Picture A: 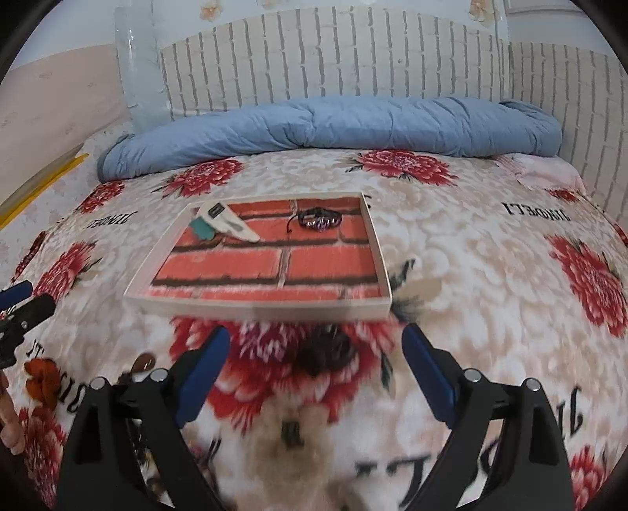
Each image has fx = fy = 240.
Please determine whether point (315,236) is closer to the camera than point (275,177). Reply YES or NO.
YES.

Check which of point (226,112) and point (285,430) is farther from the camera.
point (226,112)

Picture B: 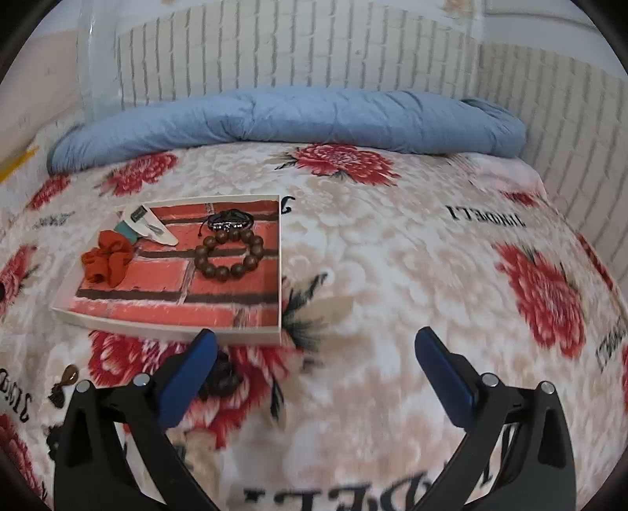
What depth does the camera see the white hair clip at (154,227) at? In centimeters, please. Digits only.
32.4

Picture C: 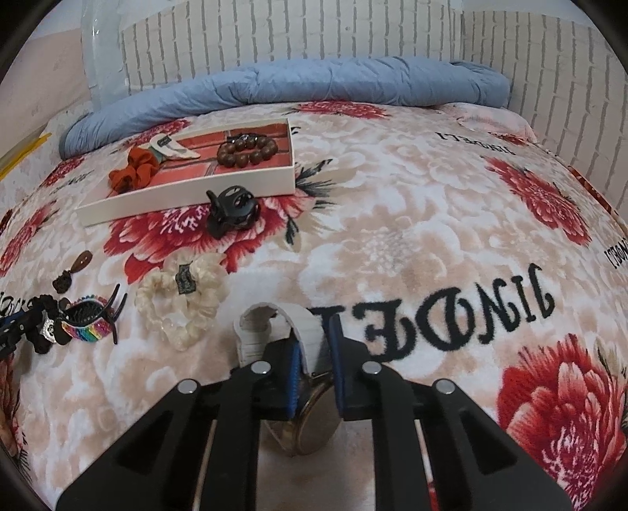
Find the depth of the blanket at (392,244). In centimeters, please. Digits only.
20.7

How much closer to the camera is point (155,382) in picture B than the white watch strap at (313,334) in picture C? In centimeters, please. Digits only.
3.7

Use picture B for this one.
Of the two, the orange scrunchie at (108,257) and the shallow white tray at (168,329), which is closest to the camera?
shallow white tray

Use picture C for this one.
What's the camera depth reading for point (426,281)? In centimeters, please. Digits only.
17.5

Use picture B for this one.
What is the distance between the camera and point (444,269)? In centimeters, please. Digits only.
31.9

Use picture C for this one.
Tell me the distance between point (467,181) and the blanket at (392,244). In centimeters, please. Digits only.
20.6

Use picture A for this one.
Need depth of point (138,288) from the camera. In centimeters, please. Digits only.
27.5

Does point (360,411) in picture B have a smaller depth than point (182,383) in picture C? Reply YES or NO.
NO.

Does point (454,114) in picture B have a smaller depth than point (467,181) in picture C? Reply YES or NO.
NO.

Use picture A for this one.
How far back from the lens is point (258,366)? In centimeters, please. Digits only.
21.8

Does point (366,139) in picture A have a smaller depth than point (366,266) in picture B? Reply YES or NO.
NO.

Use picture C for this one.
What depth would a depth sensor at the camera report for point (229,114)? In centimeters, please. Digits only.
59.4

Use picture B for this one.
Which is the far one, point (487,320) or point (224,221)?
point (224,221)

